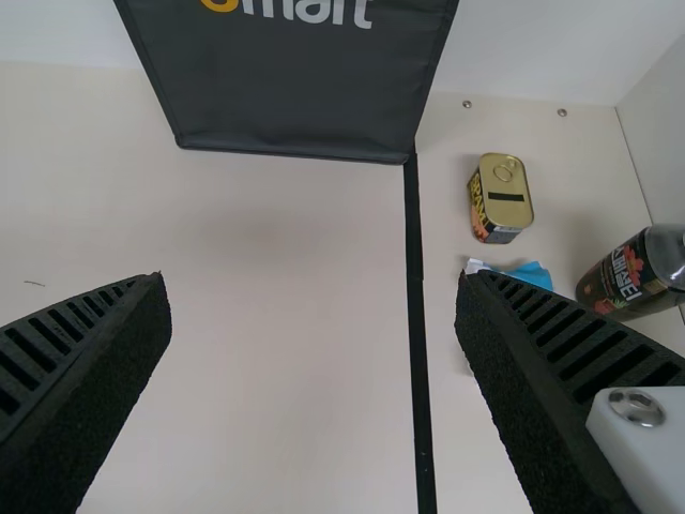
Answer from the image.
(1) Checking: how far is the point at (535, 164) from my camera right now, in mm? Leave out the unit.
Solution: 556
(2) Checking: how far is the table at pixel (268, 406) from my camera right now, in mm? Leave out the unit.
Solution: 406
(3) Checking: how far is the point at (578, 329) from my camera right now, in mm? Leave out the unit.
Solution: 82
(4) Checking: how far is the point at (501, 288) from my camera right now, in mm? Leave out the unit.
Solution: 104
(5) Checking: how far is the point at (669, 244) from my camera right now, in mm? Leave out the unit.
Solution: 366
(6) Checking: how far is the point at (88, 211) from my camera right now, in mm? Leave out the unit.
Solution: 481
